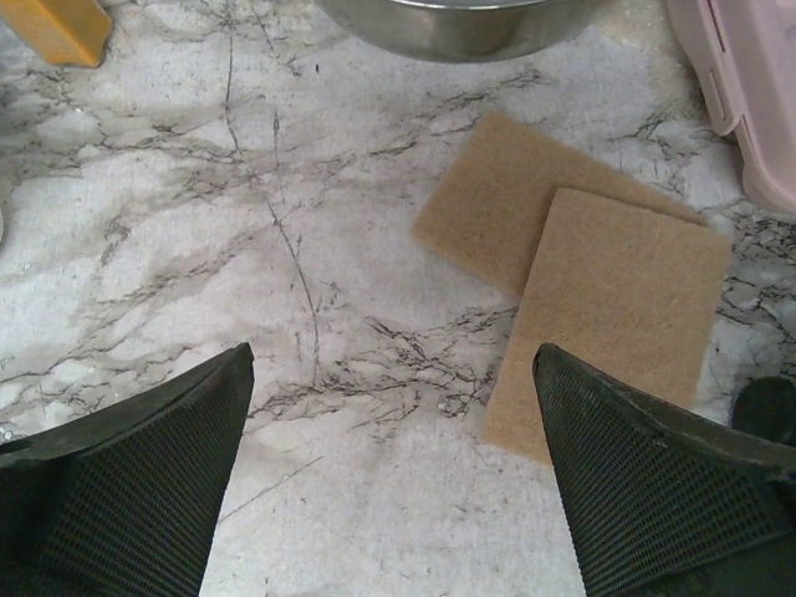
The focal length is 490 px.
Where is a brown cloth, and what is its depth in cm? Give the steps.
Location: (626, 279)
Endpoints: (519, 313), (701, 368)
Apparent size = sqrt((701 - 519)**2 + (368 - 313)**2) = 190 px
Physical size ~ 9.8 cm
Depth = focal length * physical size / apparent size = 490 * 9.8 / 190 = 25.3 cm
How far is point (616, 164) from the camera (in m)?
0.301
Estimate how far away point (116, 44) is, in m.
0.345
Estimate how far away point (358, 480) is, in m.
0.262
